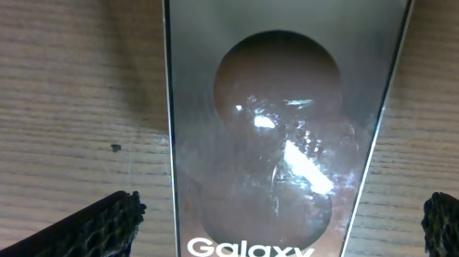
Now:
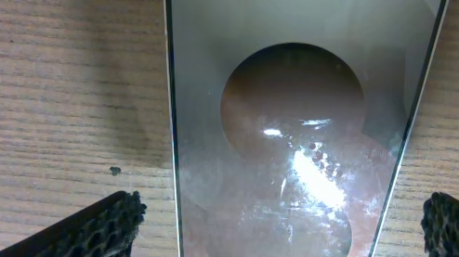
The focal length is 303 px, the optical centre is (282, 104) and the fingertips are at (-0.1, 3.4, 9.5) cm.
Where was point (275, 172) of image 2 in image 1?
[262, 148]
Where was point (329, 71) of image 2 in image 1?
[311, 56]
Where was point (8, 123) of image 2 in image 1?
[16, 103]
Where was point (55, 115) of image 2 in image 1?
[61, 95]
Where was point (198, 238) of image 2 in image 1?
[192, 209]
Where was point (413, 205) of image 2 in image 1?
[388, 180]
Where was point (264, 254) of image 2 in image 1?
[253, 224]
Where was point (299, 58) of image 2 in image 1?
[284, 44]
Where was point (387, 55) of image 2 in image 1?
[363, 43]
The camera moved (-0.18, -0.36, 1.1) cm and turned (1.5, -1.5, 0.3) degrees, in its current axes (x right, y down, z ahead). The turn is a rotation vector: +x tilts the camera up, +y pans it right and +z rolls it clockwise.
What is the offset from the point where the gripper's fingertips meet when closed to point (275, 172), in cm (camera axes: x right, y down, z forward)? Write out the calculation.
Match in image 1: (262, 148)
Lens distortion: small
Corrected for the turn = (262, 148) rotated by (-1.5, 1.5, -0.3) degrees = (270, 156)
Disparity in y = 156 - 172 = -16 px
Pixels from centre = 156 - 104 = 52 px
Depth = (focal length * move down - pixels from centre * move ahead) / disparity = (303 * (-0.36) - 52 * 1.1) / (-16) = (-109.08 - 57.2) / (-16) = -166.28 / (-16) = 10.4 cm
Right of the camera = (x - centre x) * depth / focal length = (275 - 282) * 10.4 / 303 = -0.2 cm
Down from the camera = (y - centre y) * depth / focal length = (172 - 104) * 10.4 / 303 = 2.3 cm
Offset = (right, down, depth) - fingertips = (-0.2, 2.3, 10.4) - (-0.1, 3.4, 9.5) = (-0.1, -1.1, 0.9) cm
Between the fingers? maybe
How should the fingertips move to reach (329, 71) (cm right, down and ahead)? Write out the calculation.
Match in image 1: (311, 56)
Lens distortion: small
Corrected for the turn = (311, 56) rotated by (-1.5, 1.5, -0.3) degrees = (319, 64)
Disparity in x = 319 - 329 = -10 px
Pixels from centre = 319 - 282 = 37 px
Depth = (focal length * move right - pixels from centre * move ahead) / disparity = (303 * (-0.18) - 37 * 1.1) / (-10) = (-54.54 - 40.7) / (-10) = -95.24 / (-10) = 9.5 cm
Right of the camera = (x - centre x) * depth / focal length = (329 - 282) * 9.5 / 303 = 1.5 cm
Down from the camera = (y - centre y) * depth / focal length = (71 - 104) * 9.5 / 303 = -1.0 cm
Offset = (right, down, depth) - fingertips = (1.5, -1.0, 9.5) - (-0.1, 3.4, 9.5) = (1.6, -4.4, 0.0) cm
Between the fingers? no
